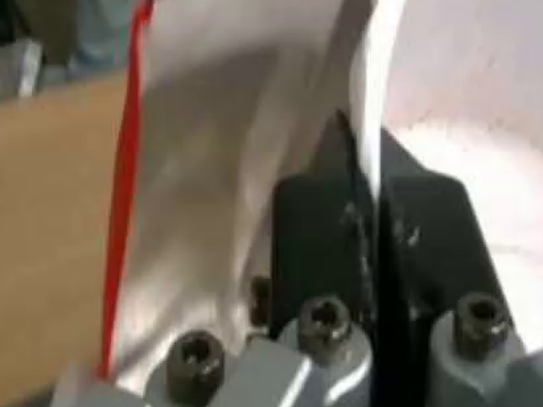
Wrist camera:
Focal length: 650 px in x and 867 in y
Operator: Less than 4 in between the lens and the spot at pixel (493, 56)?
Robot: nope
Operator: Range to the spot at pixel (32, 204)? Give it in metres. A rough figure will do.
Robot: 0.55
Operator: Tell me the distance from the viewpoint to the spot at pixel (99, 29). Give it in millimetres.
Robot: 1647
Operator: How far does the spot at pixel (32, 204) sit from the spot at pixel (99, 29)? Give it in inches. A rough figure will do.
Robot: 46
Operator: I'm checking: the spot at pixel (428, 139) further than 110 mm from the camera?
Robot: yep
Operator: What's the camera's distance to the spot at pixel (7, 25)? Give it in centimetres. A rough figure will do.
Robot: 181
